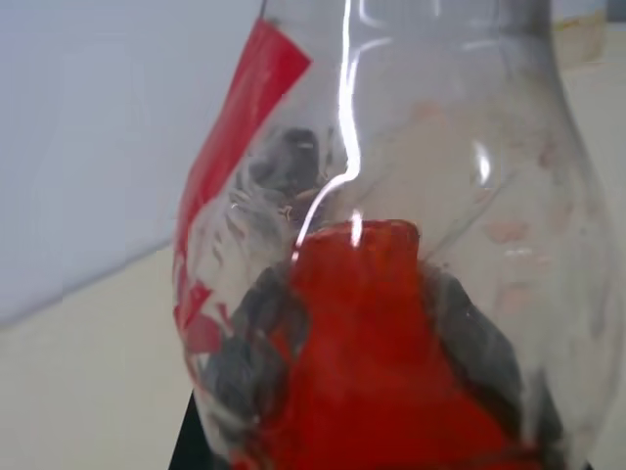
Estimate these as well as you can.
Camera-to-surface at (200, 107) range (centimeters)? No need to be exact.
45
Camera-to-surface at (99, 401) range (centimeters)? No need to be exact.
30
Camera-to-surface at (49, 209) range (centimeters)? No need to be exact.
42
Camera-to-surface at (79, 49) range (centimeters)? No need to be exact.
39
